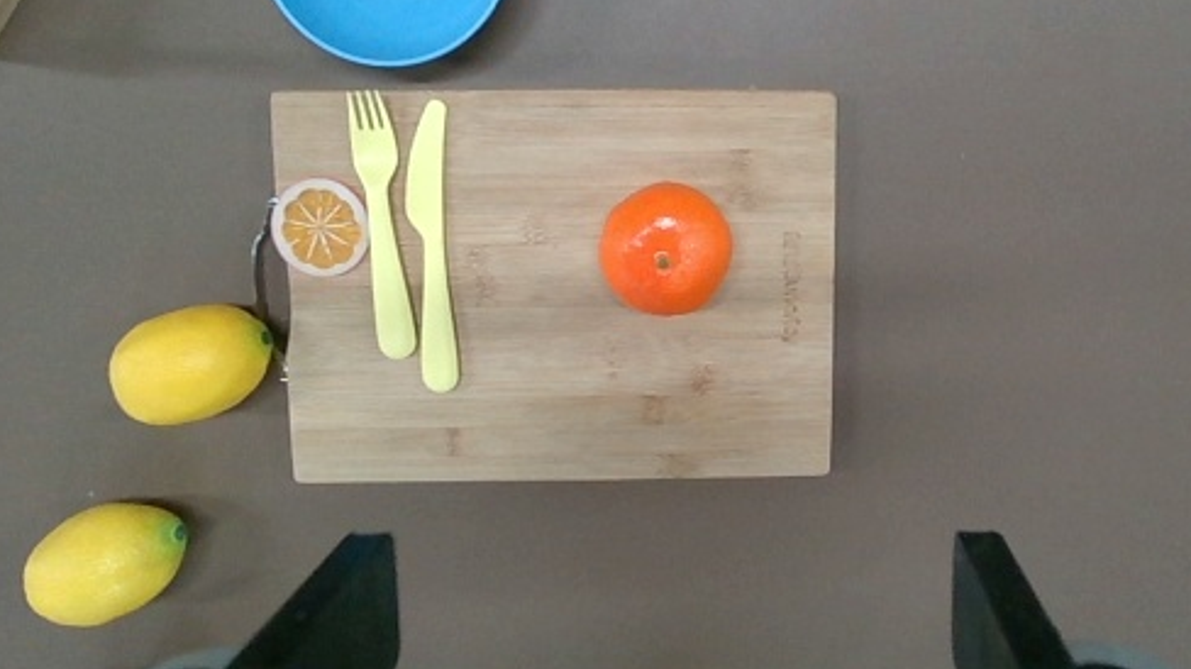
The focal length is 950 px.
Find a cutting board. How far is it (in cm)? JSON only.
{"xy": [579, 386], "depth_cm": 57.7}
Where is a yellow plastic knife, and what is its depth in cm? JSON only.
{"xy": [423, 186], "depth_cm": 55.2}
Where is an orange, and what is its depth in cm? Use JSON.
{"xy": [667, 245], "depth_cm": 51.1}
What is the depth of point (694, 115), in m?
0.560
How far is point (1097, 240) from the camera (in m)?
0.596
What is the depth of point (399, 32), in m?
0.533
